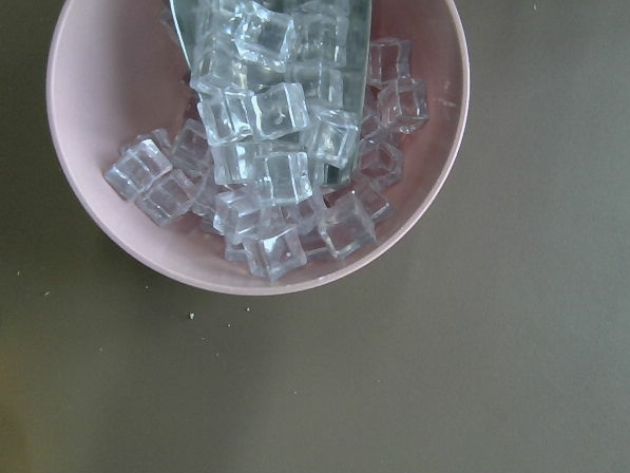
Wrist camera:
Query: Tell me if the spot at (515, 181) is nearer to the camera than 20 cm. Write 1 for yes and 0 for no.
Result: 0
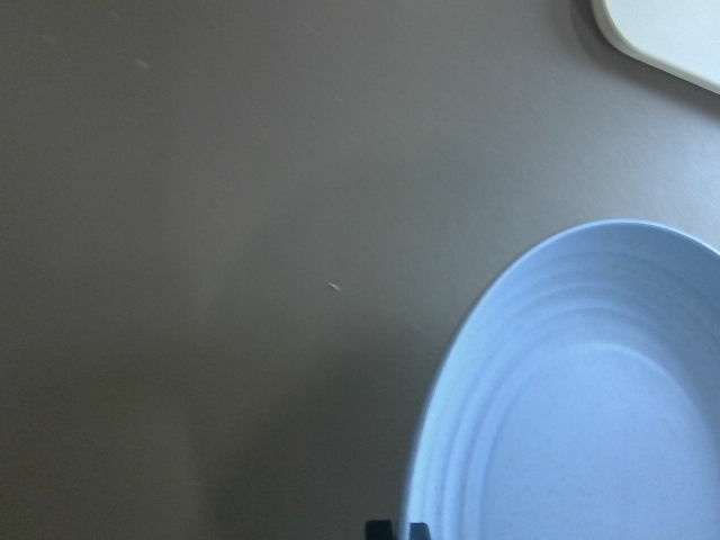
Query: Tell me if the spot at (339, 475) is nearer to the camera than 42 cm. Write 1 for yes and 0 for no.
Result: 1
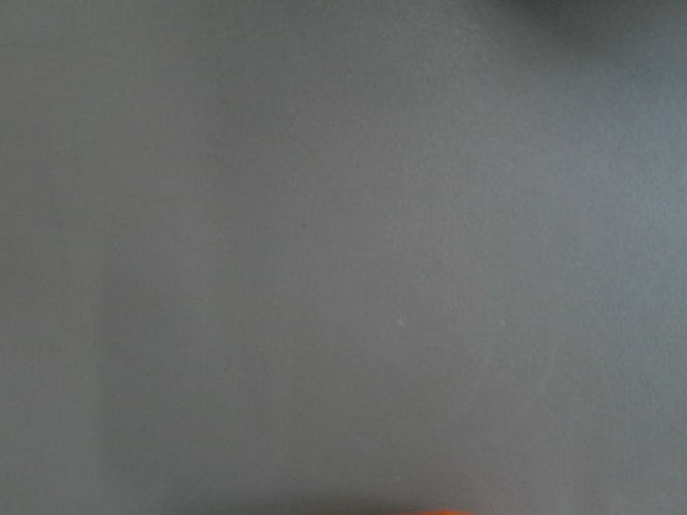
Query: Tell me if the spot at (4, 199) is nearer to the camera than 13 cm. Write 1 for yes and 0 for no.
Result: 0
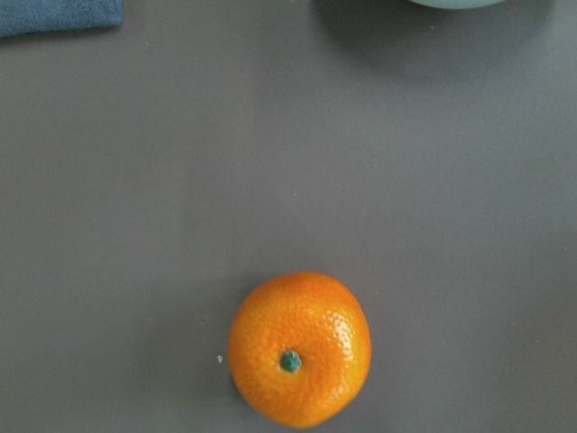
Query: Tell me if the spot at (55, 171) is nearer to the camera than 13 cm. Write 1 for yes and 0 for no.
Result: 0
